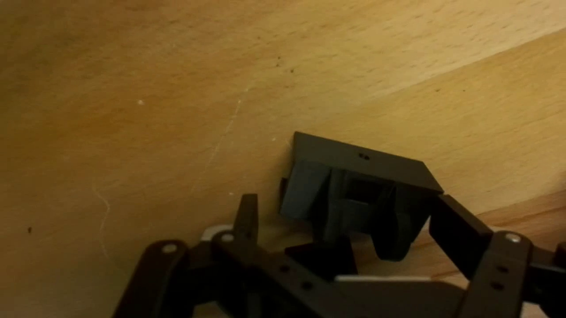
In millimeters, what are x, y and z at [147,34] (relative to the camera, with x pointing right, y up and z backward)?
(-67, 62, -158)

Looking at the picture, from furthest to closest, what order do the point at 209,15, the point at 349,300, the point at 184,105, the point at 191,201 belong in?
1. the point at 191,201
2. the point at 184,105
3. the point at 209,15
4. the point at 349,300

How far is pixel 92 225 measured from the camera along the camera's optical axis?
0.217m

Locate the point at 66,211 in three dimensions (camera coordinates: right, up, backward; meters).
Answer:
(-0.143, -0.033, -0.212)

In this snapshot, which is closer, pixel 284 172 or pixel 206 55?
pixel 206 55

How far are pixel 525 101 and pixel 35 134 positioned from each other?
0.268m

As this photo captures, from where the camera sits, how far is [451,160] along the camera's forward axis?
0.185m

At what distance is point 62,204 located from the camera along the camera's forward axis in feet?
0.687

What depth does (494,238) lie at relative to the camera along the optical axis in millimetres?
116

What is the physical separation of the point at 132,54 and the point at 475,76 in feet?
0.565

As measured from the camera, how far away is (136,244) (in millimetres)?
224

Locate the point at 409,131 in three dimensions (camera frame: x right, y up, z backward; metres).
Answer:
(0.069, 0.016, -0.178)

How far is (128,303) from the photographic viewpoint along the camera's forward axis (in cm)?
8.4

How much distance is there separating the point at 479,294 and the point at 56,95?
0.206 m

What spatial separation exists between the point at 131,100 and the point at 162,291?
12.1cm

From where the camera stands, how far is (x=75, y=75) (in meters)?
0.169

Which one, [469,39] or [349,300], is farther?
[469,39]

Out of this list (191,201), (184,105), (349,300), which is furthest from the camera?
(191,201)

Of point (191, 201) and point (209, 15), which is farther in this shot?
point (191, 201)

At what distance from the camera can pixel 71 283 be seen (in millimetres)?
245

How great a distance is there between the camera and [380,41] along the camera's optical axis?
15.6cm

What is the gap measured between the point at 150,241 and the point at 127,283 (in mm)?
49

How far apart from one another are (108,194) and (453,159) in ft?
0.689
